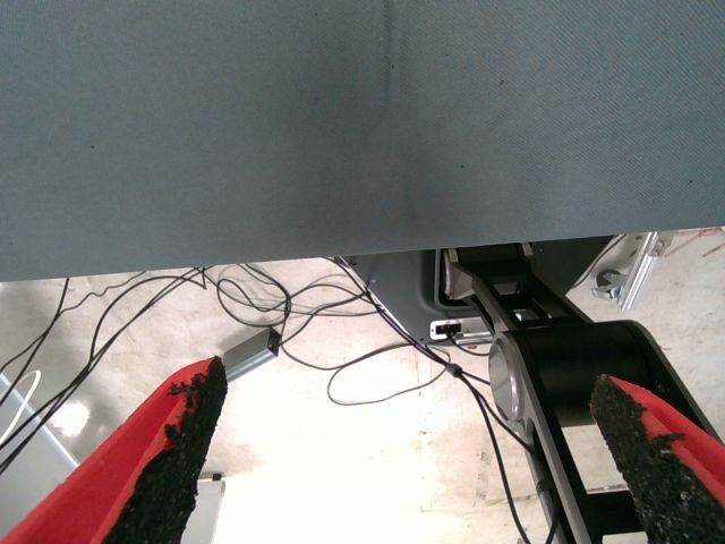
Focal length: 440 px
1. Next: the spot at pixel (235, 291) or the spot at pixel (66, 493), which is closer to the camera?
the spot at pixel (66, 493)
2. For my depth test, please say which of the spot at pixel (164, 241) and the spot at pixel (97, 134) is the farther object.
the spot at pixel (164, 241)
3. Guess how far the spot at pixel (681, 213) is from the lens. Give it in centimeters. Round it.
about 22 centimeters
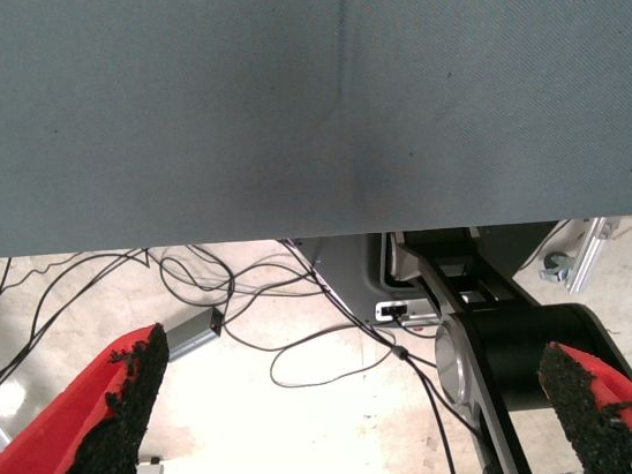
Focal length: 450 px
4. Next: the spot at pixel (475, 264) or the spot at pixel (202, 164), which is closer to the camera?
the spot at pixel (202, 164)
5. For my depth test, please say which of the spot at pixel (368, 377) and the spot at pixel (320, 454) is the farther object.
the spot at pixel (320, 454)
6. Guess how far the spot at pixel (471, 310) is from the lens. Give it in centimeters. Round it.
about 57 centimeters
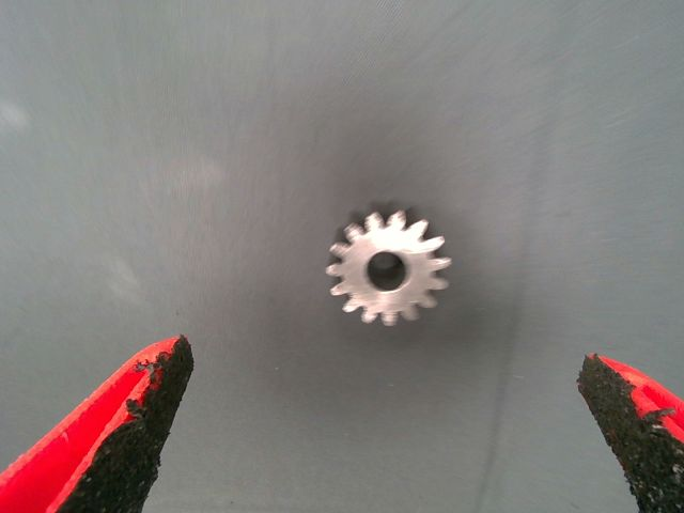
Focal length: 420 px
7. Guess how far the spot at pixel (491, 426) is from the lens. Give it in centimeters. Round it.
about 19 centimeters
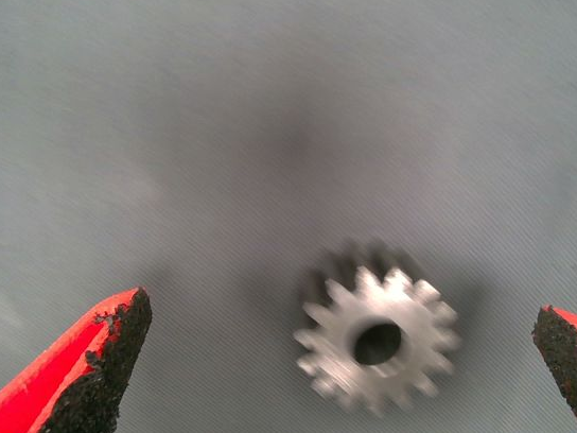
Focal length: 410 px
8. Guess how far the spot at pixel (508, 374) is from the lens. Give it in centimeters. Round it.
about 14 centimeters
